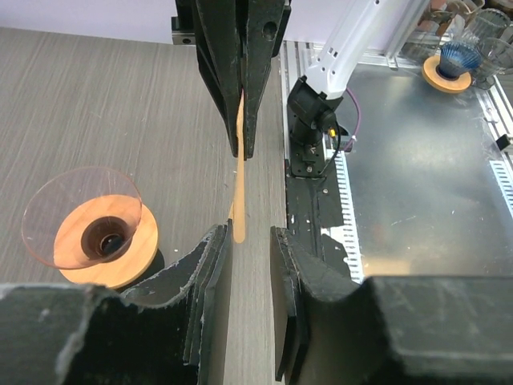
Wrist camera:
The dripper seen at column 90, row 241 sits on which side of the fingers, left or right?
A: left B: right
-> A
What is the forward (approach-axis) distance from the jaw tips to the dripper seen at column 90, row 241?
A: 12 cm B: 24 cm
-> A
